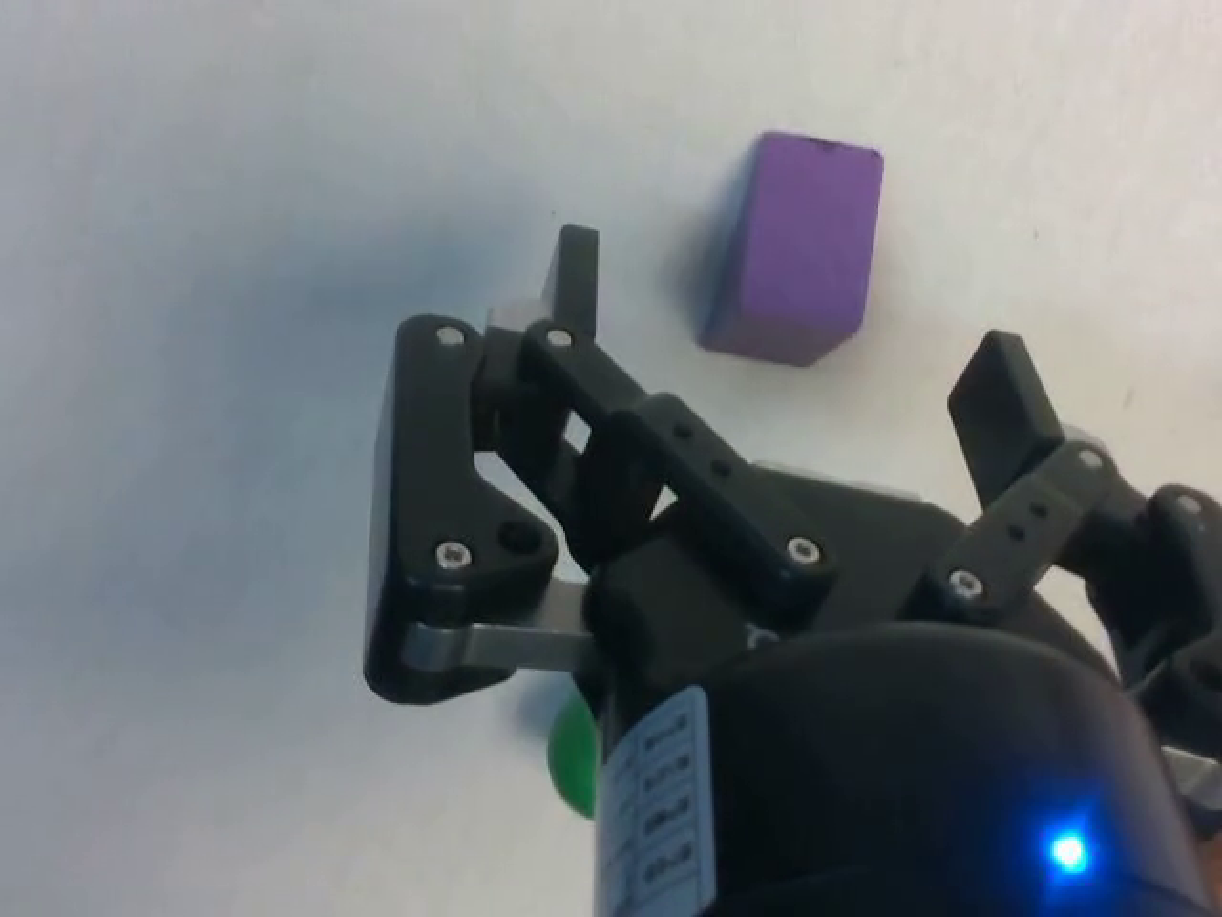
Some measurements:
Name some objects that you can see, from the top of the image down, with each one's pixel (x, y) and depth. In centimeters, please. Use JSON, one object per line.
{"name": "purple block", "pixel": [795, 287], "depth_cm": 25.8}
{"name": "green ball", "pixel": [573, 744], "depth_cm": 35.5}

